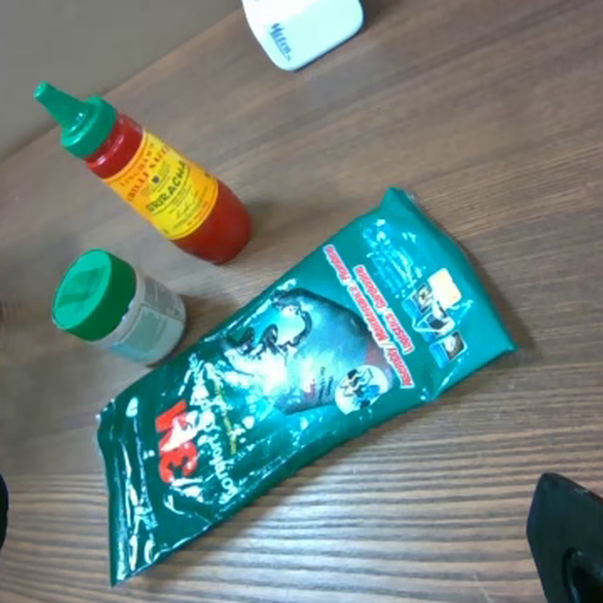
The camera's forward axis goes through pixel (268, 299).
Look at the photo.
Query: how far is the bottle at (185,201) from the camera along each axis (x right, y up, z forward)? give three numbers in millimeters.
Result: (-58, 70, 386)
Query: where is the green lid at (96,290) relative to the camera? answer as x, y, z in millimeters, using x right, y up, z forward.
Result: (-120, 7, 380)
Query: What is the position of the green pouch in millimeters, measured from the camera along the axes x right, y up, z forward?
Result: (61, -17, 321)
